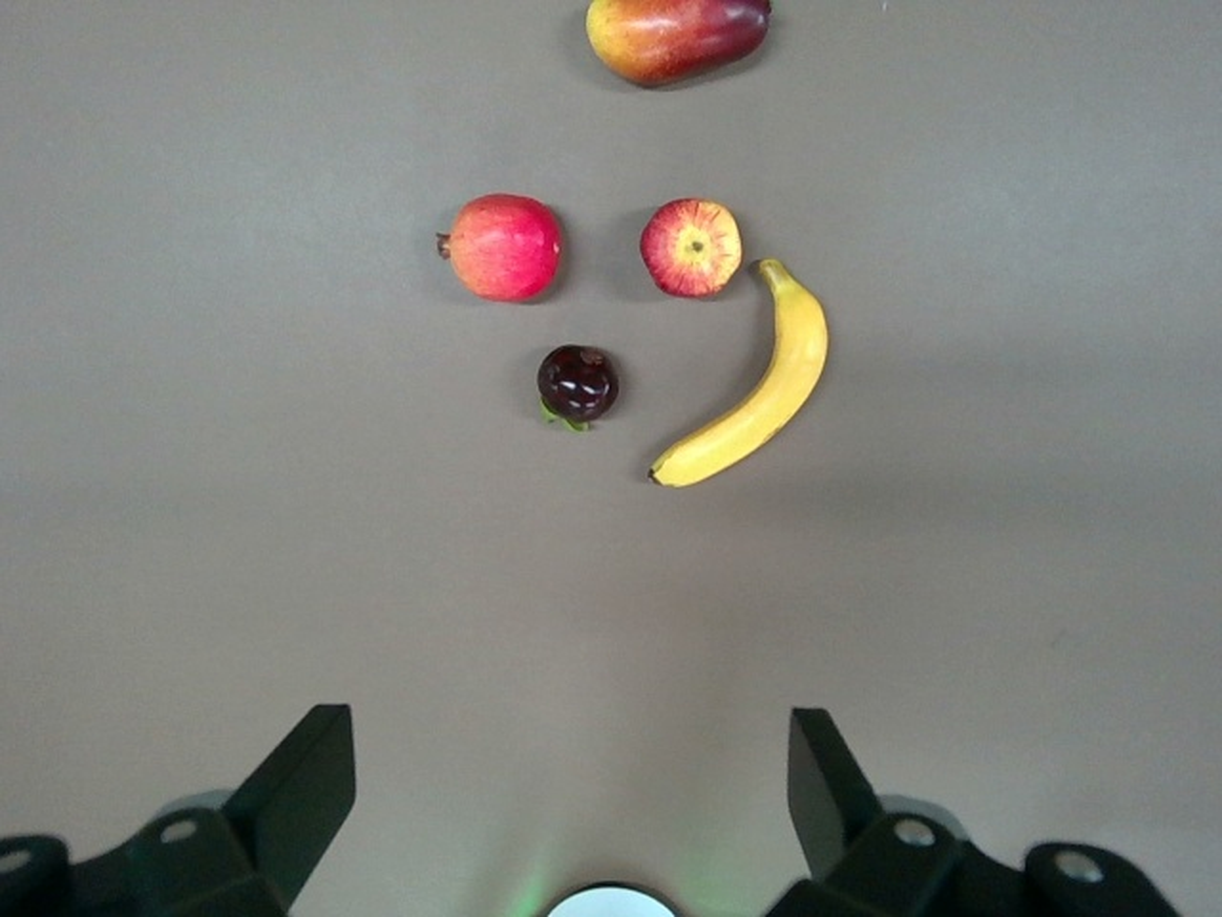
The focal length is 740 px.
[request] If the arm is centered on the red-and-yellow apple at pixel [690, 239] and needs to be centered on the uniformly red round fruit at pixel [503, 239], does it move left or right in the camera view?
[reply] Left.
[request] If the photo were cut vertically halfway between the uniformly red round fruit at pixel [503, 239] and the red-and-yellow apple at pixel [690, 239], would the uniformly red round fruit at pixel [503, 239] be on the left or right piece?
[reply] Left.
